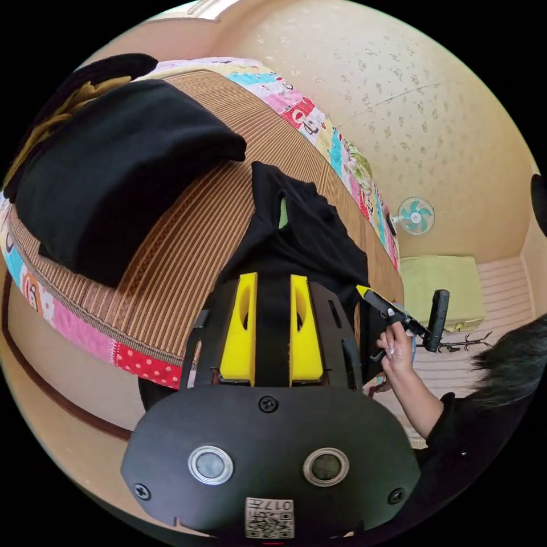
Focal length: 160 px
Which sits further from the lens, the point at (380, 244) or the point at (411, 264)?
point at (411, 264)
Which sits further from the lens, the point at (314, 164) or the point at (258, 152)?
point at (314, 164)
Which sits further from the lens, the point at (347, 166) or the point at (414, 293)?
point at (414, 293)
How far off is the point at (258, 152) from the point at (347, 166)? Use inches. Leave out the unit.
33.9
